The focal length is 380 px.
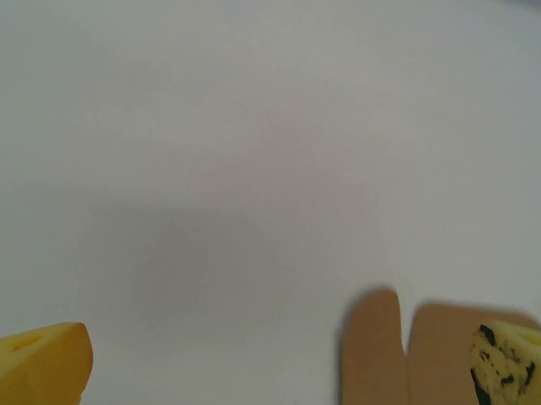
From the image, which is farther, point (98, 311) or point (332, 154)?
point (332, 154)

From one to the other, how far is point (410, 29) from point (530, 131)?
0.14 meters

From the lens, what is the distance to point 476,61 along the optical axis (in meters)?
0.34

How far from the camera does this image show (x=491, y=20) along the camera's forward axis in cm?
37.7

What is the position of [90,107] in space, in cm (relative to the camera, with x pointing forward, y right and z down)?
(23.5, -11.2, -6.0)

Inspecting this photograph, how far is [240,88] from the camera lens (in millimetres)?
267

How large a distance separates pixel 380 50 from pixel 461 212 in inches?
6.04

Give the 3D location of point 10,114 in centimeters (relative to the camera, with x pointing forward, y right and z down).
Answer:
(22.2, -15.3, -5.2)

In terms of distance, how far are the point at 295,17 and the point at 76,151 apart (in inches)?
8.13

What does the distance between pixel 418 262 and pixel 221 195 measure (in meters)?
0.13

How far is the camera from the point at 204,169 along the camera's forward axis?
9.12 inches

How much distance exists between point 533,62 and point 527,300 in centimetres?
25.2

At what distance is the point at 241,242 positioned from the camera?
21.5cm

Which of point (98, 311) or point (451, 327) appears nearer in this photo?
point (98, 311)

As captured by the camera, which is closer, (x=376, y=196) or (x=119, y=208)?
(x=119, y=208)

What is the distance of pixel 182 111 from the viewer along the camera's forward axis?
0.814 feet

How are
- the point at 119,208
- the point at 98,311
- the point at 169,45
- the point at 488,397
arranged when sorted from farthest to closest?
the point at 169,45 → the point at 119,208 → the point at 98,311 → the point at 488,397

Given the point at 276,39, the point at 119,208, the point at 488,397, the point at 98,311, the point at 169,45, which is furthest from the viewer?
the point at 276,39

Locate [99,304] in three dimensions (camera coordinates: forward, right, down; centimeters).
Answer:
(18.6, -8.4, 5.0)

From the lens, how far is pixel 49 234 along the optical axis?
19.6 cm

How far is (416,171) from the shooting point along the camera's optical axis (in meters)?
0.27

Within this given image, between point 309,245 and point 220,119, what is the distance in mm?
102

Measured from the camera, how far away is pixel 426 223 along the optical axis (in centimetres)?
24.8
